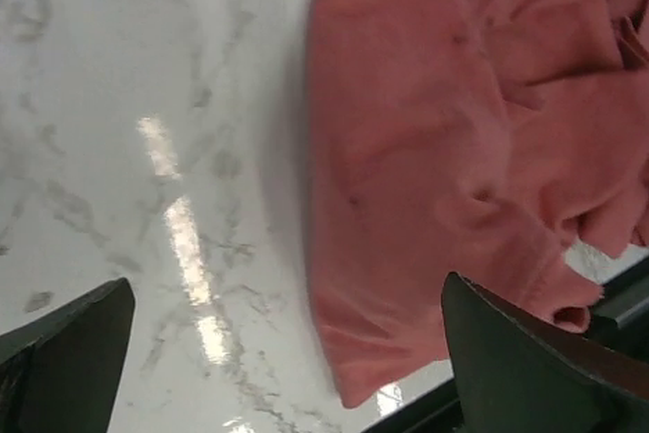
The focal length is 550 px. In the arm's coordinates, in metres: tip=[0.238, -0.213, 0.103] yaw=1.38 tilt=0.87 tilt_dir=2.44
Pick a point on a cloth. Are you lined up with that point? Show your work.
Cloth: pixel (509, 42)
Where the gripper would land if lowered vertically: (175, 239)
Error right in the image: about 0.195 m
Error up in the image: about 0.097 m
Image right, in the arm's axes = (cos(yaw), sin(yaw)) = (cos(1.38), sin(1.38)) = (0.190, 0.982)
Image up, in the arm's axes = (-sin(yaw), cos(yaw)) = (-0.982, 0.190)
Move = error right * image right + error up * image up = 0.195 * (0.190, 0.982) + 0.097 * (-0.982, 0.190) = (-0.058, 0.210) m
New position = tip + move = (0.238, -0.213) + (-0.058, 0.210) = (0.180, -0.003) m
Length of the move = sqrt((-0.058)^2 + 0.210^2) = 0.218 m
Lined up (within 0.02 m)? 0.218 >= 0.02, so no
